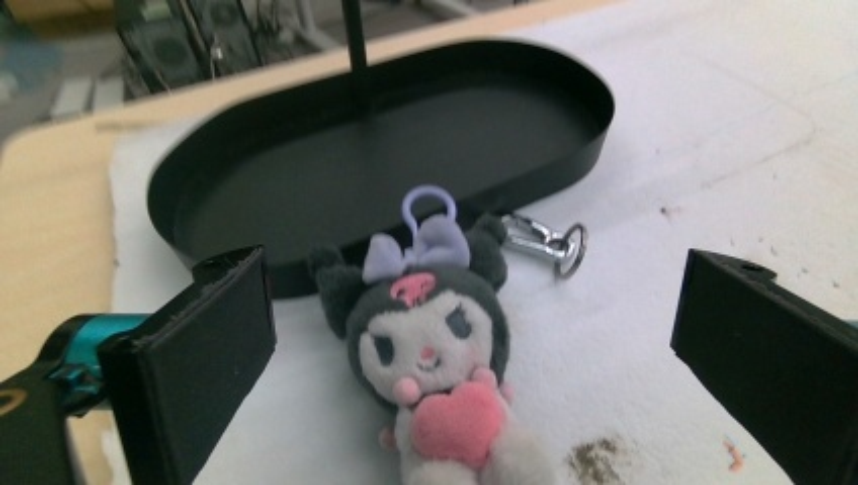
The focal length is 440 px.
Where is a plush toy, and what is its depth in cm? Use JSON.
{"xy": [411, 308], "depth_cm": 16.4}
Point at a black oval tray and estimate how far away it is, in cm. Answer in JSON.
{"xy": [474, 116], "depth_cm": 32.7}
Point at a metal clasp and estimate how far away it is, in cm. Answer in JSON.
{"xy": [553, 245], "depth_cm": 24.6}
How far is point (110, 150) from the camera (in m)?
0.347
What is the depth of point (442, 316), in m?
0.160
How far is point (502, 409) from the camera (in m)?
0.141
